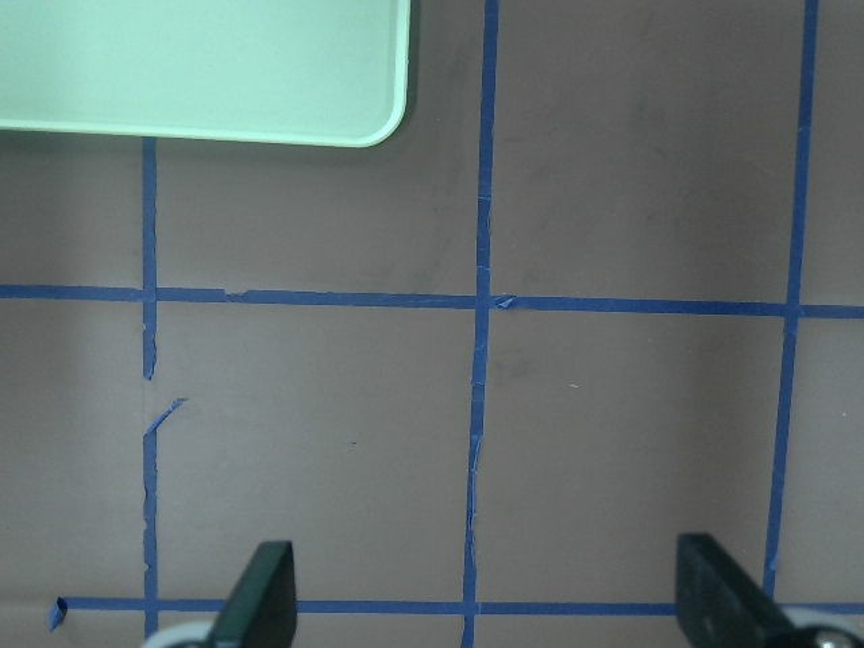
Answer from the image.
For the TCP to reach the pale-green rectangular tray @ (250, 70), what translation is needed in the TCP frame (m)?
Left 0.14 m, then up 0.21 m, then forward 0.30 m
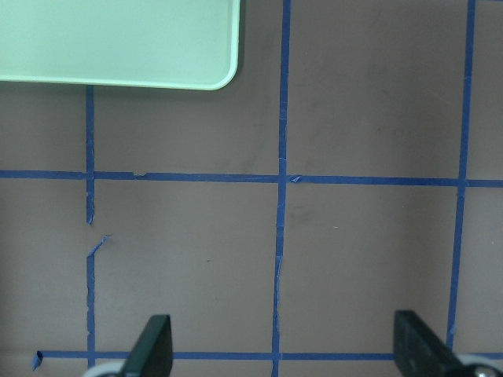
For the TCP to reach the pale-green rectangular tray @ (159, 43), what translation is needed in the TCP frame (m)?
Left 0.13 m, then up 0.21 m, then forward 0.31 m
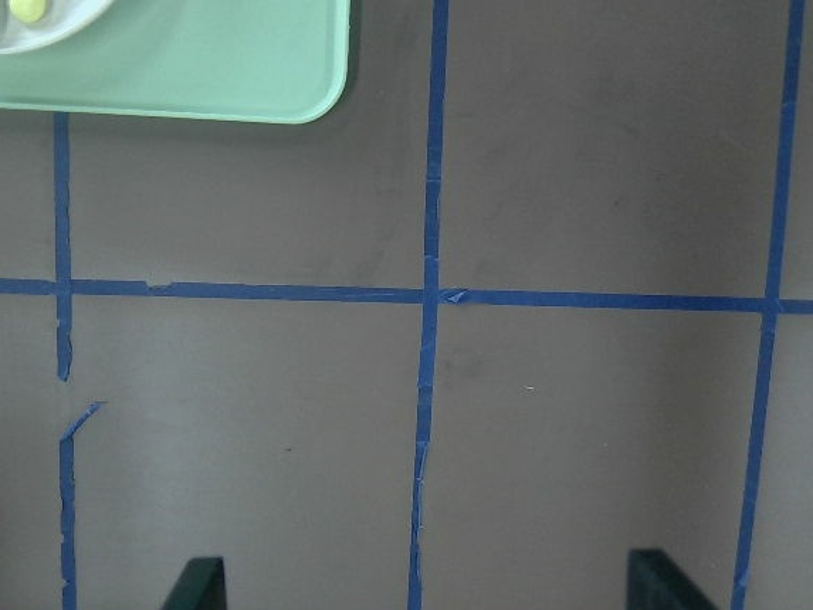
For the TCP to reach the pale-green rectangular tray @ (195, 53), what translation is needed in the TCP frame (m)?
Left 0.13 m, then up 0.21 m, then forward 0.28 m
